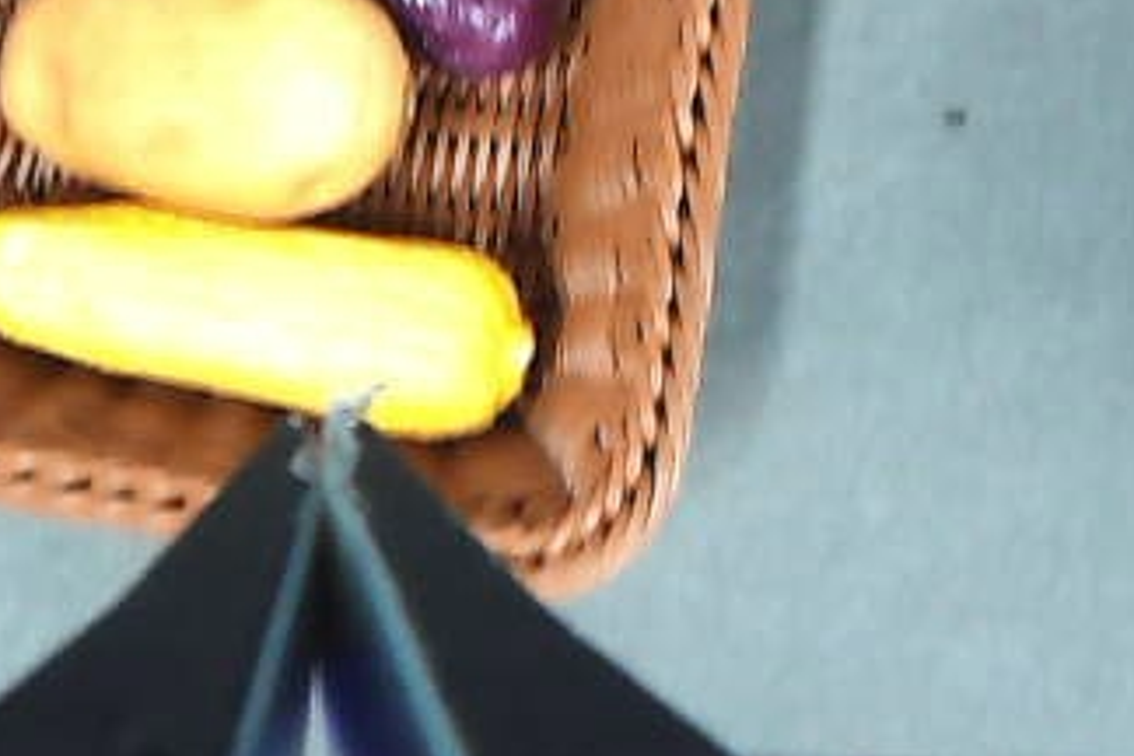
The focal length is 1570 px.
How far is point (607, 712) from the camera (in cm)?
8.5
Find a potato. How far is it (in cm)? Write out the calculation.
Location: (194, 82)
Edges: (4, 42), (402, 121)
Span in the image = sqrt((402 - 4)^2 + (121 - 42)^2) = 406 px
Actual span ≈ 8.9 cm
Depth = focal length * actual span / span in the image = 1570 * 8.9 / 406 = 34.4 cm
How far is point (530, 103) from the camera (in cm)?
38.0
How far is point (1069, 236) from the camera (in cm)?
36.7
